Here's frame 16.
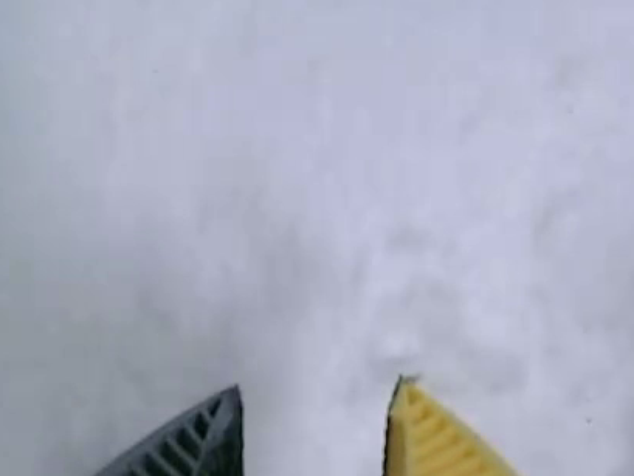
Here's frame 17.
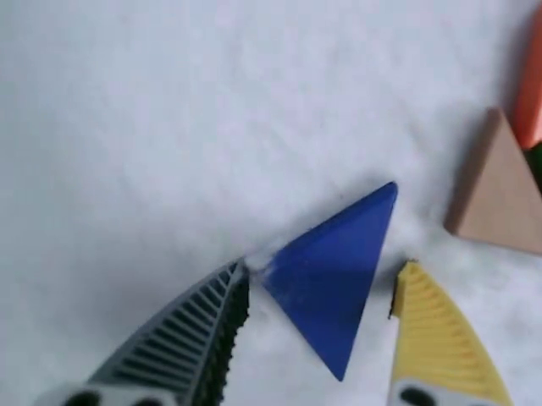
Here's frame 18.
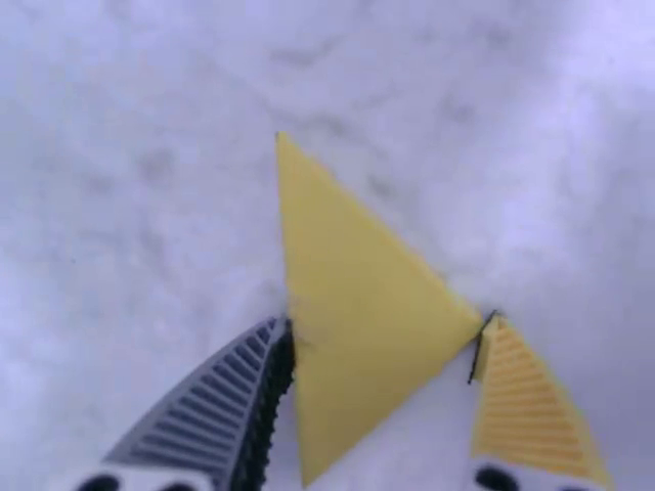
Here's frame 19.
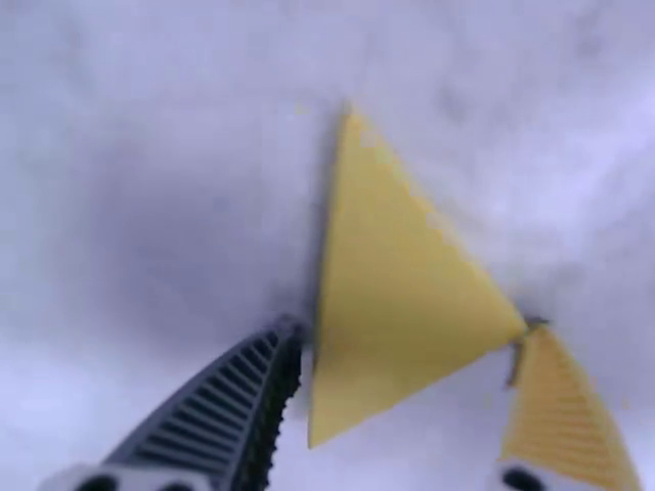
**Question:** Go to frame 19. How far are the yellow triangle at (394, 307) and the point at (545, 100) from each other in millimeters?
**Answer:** That's roughly 51 mm.

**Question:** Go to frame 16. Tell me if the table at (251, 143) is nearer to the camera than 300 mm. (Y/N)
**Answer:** Y.

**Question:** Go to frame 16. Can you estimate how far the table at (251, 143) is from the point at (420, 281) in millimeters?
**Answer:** Approximately 52 mm.

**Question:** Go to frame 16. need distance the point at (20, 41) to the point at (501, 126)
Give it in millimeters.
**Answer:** Somewhere around 121 mm.

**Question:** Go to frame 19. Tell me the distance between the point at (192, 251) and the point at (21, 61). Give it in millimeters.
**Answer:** My estimate is 44 mm.

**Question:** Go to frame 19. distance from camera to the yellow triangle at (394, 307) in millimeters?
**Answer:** Maybe 104 mm.

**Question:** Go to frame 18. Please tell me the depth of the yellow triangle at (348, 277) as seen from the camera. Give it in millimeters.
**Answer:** Depth: 116 mm.

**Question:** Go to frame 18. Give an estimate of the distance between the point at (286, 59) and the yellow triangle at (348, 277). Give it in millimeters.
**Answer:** Looks like 53 mm.

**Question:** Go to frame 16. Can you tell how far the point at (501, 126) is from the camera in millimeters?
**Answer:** About 173 mm from the camera.

